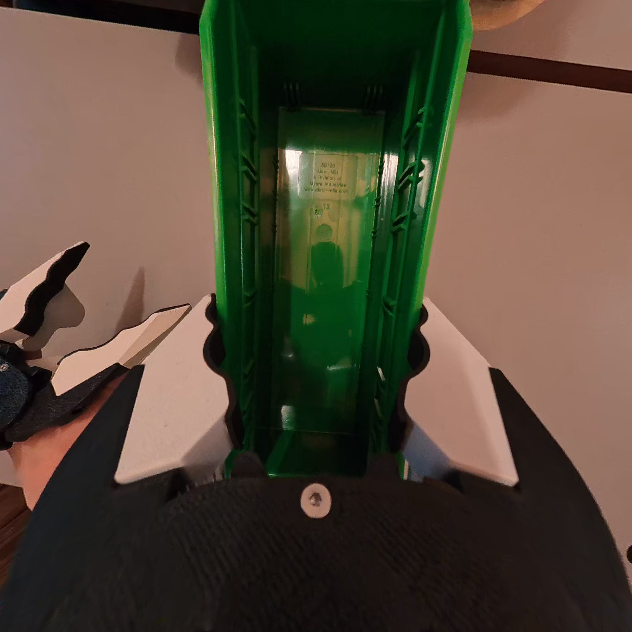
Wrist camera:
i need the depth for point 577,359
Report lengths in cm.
Somewhere near 31.1 centimeters.
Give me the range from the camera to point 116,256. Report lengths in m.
About 0.319 meters from the camera.
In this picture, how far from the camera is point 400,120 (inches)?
Roughly 6.1 inches.
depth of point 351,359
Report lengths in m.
Its depth is about 0.202 meters.
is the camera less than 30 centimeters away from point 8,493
no
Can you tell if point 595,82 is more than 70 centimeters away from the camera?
no
